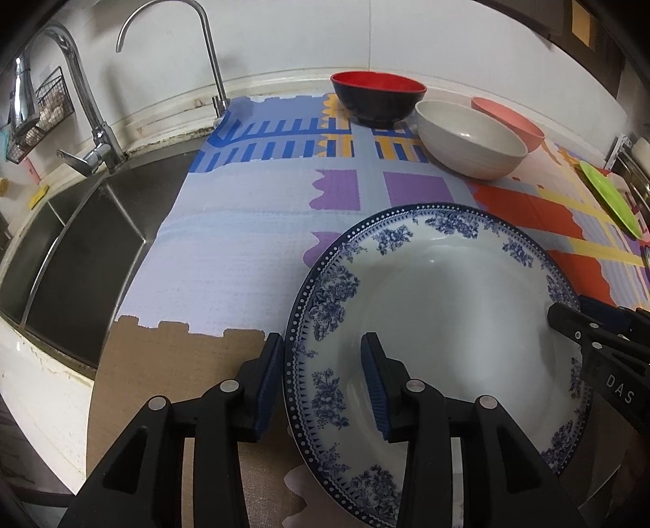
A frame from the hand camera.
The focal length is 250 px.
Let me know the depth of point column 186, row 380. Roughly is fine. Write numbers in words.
One hundred sixteen millimetres
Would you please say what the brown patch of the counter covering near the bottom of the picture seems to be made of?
It seems to be made of cardboard.
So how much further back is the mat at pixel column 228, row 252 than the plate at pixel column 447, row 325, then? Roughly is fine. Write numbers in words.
Forty-one millimetres
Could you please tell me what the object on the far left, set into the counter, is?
It is a kitchen sink with two basins.
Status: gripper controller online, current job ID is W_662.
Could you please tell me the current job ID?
W_662
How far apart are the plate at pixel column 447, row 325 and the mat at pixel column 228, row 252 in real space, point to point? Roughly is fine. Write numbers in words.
One hundred forty-seven millimetres
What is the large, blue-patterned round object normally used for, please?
Serving or eating food
